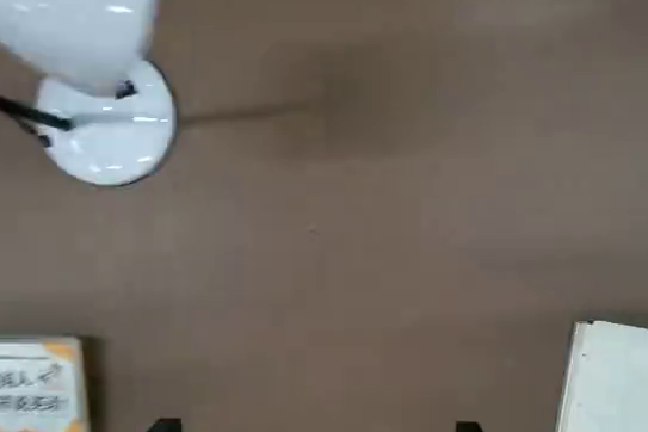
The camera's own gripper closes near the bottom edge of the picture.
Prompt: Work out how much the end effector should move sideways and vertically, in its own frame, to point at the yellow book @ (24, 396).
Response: 32.2 cm left and 10.9 cm down

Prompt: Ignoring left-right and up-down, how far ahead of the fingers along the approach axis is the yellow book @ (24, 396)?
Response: about 29.2 cm

